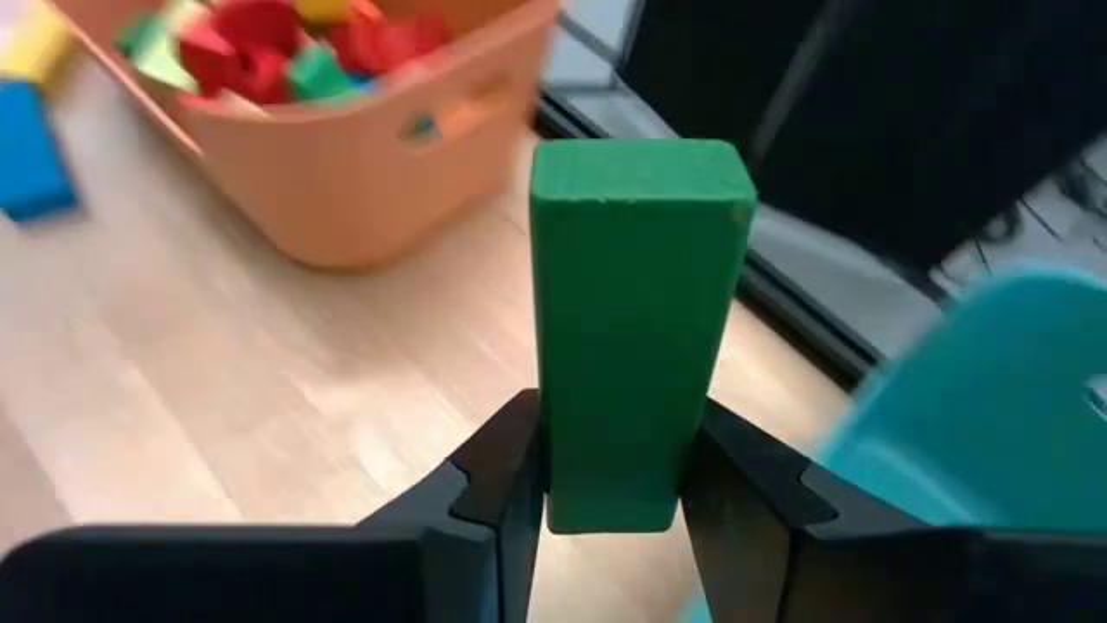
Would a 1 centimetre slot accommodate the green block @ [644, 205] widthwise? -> no
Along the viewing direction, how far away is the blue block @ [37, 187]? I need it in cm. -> 27.9 centimetres
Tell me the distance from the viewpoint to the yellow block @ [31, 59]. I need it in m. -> 0.321 metres
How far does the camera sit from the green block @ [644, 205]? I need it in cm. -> 6.3 centimetres
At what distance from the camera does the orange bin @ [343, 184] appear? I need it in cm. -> 21.5 centimetres
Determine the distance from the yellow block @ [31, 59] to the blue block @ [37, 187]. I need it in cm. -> 10.2 centimetres
